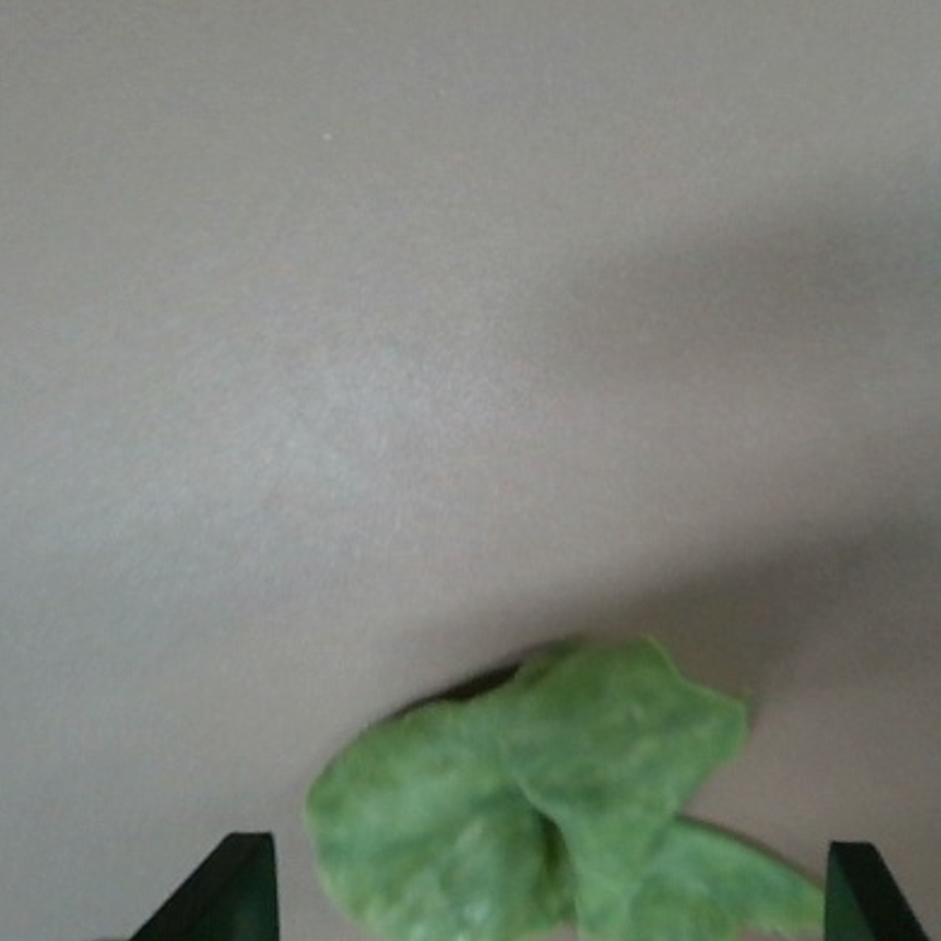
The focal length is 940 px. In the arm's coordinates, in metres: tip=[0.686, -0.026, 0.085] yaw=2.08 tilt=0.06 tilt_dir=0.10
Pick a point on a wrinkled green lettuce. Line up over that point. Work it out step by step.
Wrinkled green lettuce: at (504, 814)
Where the gripper would land: (573, 761)
Gap right in the image ≈ -0.018 m
Gap up in the image ≈ -0.015 m
Image right, in the arm's axes = (cos(yaw), sin(yaw)) = (cos(2.08), sin(2.08)) = (-0.487, 0.873)
Image up, in the arm's axes = (-sin(yaw), cos(yaw)) = (-0.873, -0.487)
Move = gap right × image right + gap up × image up = -0.018 × (-0.487, 0.873) + (-0.015) × (-0.873, -0.487) = (0.022, -0.008) m
New position = tip + move = (0.686, -0.026) + (0.022, -0.008) = (0.708, -0.034) m
Length of the move = √(0.022² + (-0.008)²) = 0.023 m
Lined up already (within 0.02 m)? 0.023 ≥ 0.02, so no
